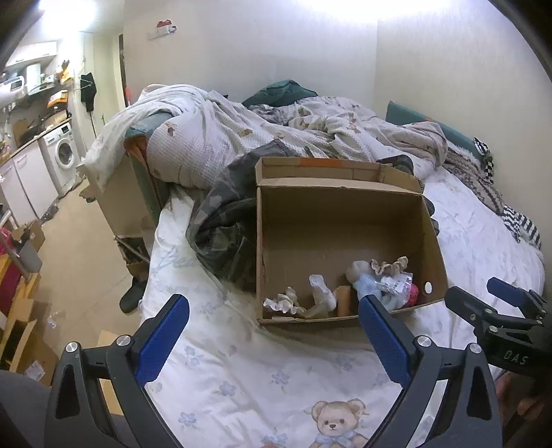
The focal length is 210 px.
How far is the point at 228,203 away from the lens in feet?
1.318

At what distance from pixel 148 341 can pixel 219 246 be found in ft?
0.908

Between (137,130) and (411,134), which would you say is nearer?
(137,130)

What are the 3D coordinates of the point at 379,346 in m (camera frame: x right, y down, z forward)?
(0.050, 0.053, 0.081)

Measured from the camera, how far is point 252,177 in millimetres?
467

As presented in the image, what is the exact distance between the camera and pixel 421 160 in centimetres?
68.6

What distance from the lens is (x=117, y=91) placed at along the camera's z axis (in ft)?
6.881

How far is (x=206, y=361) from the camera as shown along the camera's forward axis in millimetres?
241

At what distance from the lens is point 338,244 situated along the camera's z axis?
0.363 m

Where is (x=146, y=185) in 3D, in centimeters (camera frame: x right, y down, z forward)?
(-34.3, -13.1, 48.9)

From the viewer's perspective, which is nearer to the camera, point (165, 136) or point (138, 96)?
point (165, 136)

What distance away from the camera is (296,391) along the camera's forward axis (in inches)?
8.51

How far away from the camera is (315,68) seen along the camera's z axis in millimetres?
1251

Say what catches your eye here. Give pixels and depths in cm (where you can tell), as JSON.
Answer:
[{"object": "washing machine", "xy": [63, 151]}, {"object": "rumpled duvet", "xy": [213, 137], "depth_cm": 51.1}, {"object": "camouflage-patterned garment", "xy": [224, 223], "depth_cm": 37.3}]

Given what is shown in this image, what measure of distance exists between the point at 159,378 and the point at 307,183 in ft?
1.144

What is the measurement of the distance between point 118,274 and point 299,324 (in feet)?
3.360

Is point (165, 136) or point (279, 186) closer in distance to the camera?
point (279, 186)

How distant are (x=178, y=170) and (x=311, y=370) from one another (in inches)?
19.34
